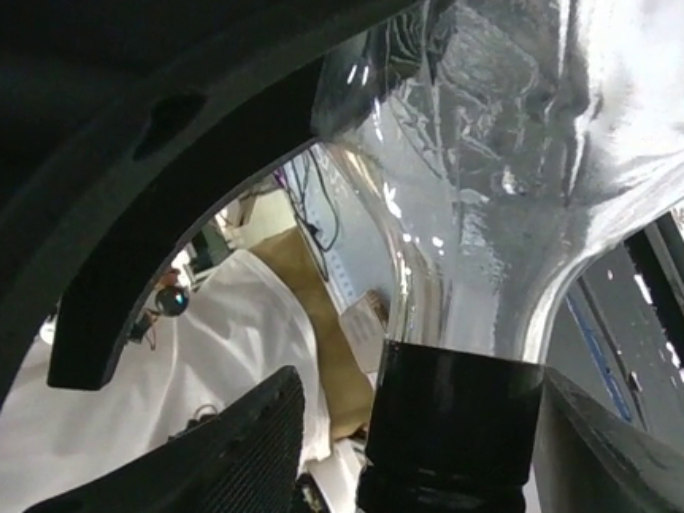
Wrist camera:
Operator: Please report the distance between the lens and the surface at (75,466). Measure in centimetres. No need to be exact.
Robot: 100 centimetres, roughly.
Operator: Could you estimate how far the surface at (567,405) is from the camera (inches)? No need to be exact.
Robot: About 4 inches.
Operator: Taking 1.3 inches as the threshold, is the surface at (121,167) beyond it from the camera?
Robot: yes
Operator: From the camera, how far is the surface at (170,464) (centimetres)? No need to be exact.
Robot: Roughly 9 centimetres from the viewpoint.
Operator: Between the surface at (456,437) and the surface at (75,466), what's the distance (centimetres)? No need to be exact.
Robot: Around 101 centimetres.
